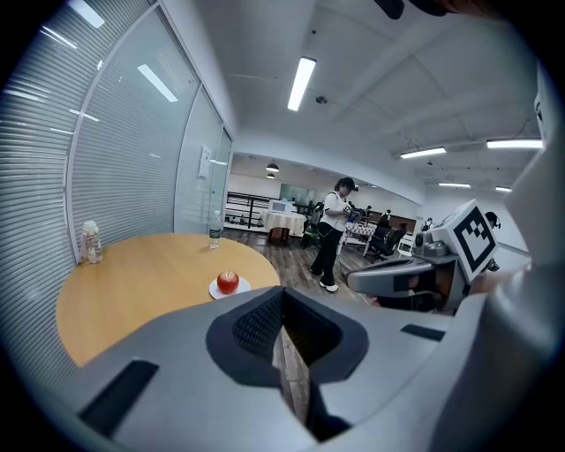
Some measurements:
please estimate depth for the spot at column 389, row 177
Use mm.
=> Close to 3960 mm.
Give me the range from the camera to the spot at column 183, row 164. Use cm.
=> The spot at column 183, row 164 sits about 124.2 cm away.
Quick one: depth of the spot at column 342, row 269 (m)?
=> About 2.334 m from the camera.
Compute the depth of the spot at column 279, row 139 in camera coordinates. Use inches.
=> Depth: 126.9 in.
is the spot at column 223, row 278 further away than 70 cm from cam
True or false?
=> false
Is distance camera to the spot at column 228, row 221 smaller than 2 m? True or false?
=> false
